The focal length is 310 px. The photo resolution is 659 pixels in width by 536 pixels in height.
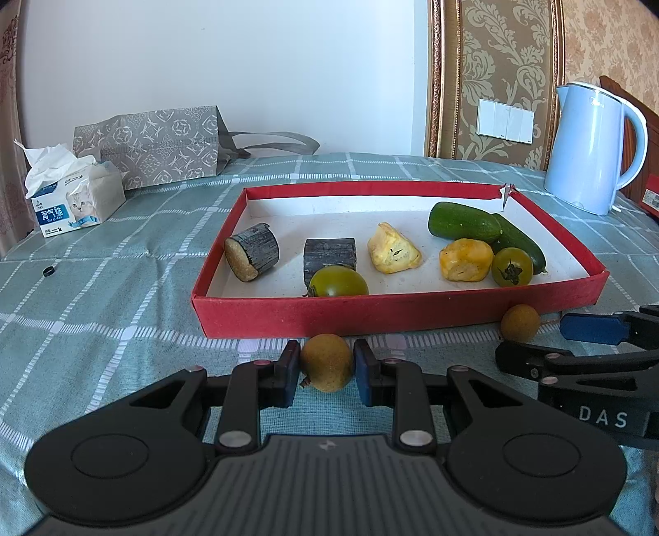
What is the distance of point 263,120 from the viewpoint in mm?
683

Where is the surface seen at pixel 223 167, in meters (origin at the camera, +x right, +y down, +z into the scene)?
(-0.176, -0.184, 0.484)

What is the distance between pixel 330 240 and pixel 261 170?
1.096 feet

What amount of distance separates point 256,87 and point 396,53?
35.4cm

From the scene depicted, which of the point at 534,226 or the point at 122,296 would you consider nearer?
the point at 122,296

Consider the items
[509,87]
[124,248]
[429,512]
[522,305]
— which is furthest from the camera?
[509,87]

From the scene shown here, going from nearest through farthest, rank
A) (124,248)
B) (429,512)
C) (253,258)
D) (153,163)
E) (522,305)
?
(429,512) < (522,305) < (253,258) < (124,248) < (153,163)

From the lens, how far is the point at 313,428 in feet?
0.446

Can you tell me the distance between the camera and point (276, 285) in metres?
0.225

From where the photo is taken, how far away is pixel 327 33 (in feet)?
1.857

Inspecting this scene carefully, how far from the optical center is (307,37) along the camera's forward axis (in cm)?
57.0

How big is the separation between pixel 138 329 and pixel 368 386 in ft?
0.551

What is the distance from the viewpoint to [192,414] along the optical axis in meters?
0.073

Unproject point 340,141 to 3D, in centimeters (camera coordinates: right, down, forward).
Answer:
(3.4, -33.5, 72.1)

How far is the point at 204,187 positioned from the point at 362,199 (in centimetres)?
24.9

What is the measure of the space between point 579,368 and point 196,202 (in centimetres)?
42.3

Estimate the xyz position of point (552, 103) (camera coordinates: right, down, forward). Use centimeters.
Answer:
(59.7, -45.4, 55.6)

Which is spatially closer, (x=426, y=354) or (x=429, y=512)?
(x=429, y=512)

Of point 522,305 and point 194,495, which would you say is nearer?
point 194,495

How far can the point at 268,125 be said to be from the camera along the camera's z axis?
0.690 meters

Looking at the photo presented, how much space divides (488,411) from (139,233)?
36.7cm

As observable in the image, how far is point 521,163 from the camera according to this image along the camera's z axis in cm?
65.8

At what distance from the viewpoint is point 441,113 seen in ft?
1.939
